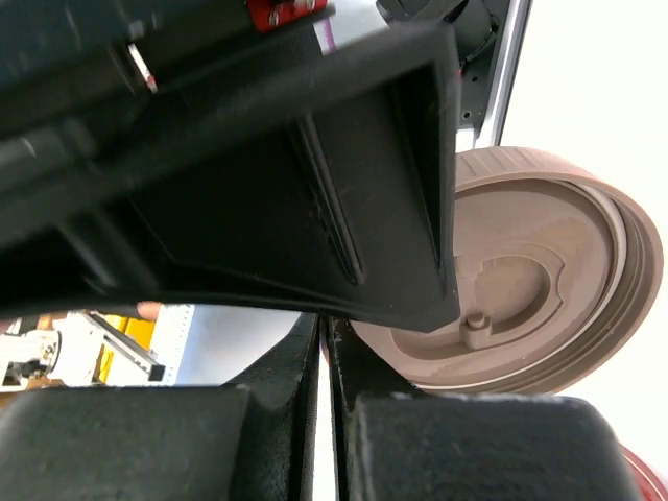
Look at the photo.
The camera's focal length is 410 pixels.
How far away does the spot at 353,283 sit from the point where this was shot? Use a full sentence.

Looking through the camera, the spot at 353,283 is about 9.6 centimeters away.

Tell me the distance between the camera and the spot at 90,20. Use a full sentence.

In this image, the depth of the spot at 90,20 is roughly 6.3 centimeters.

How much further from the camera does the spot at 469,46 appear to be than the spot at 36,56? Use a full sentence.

Measured from the camera, the spot at 469,46 sits behind the spot at 36,56 by 35.7 centimeters.

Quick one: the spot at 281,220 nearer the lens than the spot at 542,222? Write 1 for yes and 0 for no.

1

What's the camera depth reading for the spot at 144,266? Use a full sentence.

The distance from the camera to the spot at 144,266 is 7.5 centimeters.

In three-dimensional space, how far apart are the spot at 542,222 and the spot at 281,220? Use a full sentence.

Measured point to point, the spot at 542,222 and the spot at 281,220 are 9.5 centimeters apart.

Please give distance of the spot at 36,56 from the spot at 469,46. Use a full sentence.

The 3D distance between the spot at 36,56 and the spot at 469,46 comes to 44.3 centimeters.

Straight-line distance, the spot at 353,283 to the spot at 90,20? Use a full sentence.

Taking depth into account, the spot at 353,283 and the spot at 90,20 are 6.9 centimeters apart.

